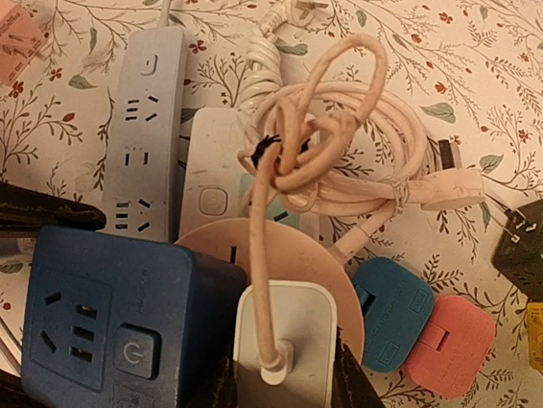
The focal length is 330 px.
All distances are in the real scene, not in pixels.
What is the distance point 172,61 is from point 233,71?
0.165 feet

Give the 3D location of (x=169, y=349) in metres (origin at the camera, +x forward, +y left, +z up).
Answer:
(0.072, 0.025, -0.035)

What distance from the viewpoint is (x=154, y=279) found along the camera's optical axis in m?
0.077

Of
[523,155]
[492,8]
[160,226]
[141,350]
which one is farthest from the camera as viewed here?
[492,8]

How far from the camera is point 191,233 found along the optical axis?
0.426 feet

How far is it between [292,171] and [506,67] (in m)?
0.302

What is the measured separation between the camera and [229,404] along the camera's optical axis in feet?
0.240

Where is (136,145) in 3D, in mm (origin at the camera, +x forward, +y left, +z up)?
(189, 84, 36)

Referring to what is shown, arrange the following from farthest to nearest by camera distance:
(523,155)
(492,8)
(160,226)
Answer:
(492,8)
(523,155)
(160,226)

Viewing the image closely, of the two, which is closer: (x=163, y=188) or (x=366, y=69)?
(x=163, y=188)

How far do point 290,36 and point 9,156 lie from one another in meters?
0.258

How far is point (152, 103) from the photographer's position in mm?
196

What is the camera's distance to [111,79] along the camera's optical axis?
23.0 cm

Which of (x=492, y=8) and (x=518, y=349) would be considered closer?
(x=518, y=349)

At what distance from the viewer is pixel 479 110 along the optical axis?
0.239 metres

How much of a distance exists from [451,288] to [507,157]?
0.128 metres

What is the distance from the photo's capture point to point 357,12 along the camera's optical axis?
25.7 centimetres

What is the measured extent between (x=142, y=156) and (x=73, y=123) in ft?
0.297

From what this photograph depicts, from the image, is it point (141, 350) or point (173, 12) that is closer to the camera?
point (141, 350)

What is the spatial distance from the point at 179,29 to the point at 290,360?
8.95 inches

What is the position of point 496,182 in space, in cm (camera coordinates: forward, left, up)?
(22.3, -18.4, 1.6)

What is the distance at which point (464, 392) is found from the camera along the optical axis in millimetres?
170

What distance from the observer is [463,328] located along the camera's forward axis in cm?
18.0
